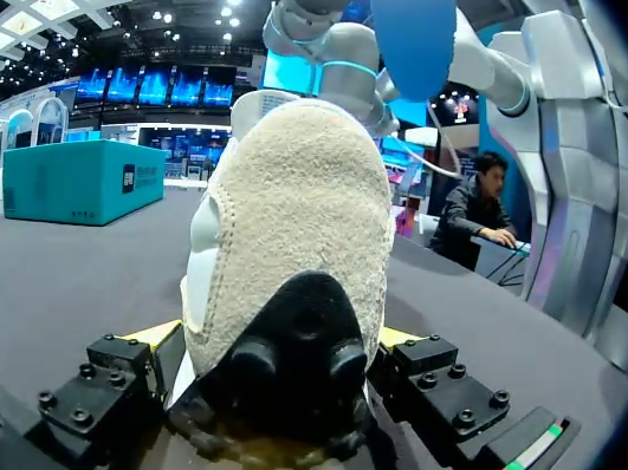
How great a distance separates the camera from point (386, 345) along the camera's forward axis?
0.08m

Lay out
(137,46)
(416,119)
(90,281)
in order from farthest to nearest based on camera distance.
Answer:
1. (137,46)
2. (416,119)
3. (90,281)

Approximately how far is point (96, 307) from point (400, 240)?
532mm

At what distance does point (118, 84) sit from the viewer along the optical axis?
3.72 metres

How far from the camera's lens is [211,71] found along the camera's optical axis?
437.0 cm

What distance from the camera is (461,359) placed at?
0.14m

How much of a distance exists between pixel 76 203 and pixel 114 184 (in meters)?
0.08

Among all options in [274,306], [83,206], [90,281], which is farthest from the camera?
[83,206]

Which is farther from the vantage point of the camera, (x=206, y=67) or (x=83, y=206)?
(x=206, y=67)

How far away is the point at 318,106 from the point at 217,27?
21.036ft

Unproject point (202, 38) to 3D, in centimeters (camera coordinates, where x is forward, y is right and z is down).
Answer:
(394.4, -234.0, -451.9)

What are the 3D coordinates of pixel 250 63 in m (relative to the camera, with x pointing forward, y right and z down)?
(4.483, -1.296, -3.847)

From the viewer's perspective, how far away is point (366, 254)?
0.06 meters

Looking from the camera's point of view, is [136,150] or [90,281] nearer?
[90,281]

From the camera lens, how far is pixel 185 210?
493mm

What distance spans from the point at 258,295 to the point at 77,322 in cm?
15.8

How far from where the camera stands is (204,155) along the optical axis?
4.86m

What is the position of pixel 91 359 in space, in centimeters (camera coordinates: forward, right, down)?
(4.7, -6.7, 3.9)

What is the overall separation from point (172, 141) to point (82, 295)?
5722 mm

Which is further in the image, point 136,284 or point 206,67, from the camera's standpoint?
point 206,67

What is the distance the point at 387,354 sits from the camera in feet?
0.26

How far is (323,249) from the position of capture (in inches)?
1.99

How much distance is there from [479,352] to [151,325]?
24.1cm
